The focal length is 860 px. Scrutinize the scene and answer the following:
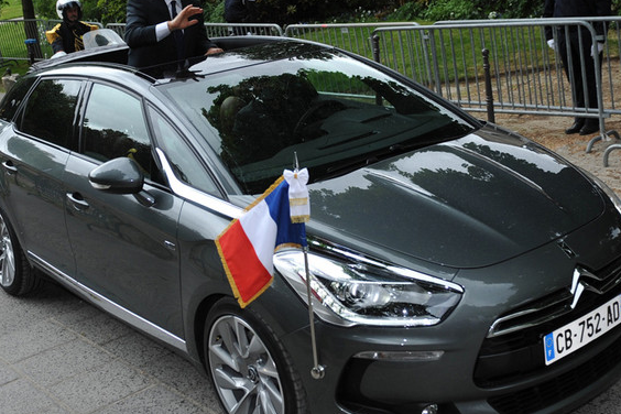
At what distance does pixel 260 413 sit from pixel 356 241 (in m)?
0.91

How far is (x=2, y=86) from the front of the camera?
1780 cm

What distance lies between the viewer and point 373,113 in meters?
4.62

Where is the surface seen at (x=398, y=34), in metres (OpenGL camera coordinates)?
(1.00, 1.96, -9.78)

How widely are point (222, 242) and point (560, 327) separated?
4.46 feet

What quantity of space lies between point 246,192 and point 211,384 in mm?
938

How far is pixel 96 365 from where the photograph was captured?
496cm

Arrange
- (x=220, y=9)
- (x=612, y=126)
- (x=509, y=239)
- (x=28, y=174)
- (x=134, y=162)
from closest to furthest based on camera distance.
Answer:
(x=509, y=239) → (x=134, y=162) → (x=28, y=174) → (x=612, y=126) → (x=220, y=9)

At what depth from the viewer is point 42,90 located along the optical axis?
5.64 metres

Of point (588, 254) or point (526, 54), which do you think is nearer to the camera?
point (588, 254)

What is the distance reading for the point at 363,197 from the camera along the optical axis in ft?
12.6

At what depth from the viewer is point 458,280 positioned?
3.29 metres

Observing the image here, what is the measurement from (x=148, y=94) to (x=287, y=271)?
155cm

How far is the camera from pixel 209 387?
4560 mm

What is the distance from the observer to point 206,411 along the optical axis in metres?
4.32

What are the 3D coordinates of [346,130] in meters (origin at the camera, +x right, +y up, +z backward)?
(0.18, 0.39, -4.43)

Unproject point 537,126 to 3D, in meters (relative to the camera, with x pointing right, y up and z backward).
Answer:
(2.47, 0.88, -9.35)

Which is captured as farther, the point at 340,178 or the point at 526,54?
the point at 526,54

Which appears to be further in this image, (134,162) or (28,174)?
(28,174)

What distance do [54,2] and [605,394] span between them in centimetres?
2130

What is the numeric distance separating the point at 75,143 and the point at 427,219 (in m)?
2.36

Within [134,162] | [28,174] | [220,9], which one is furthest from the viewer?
[220,9]

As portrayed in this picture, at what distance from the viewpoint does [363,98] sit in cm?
476
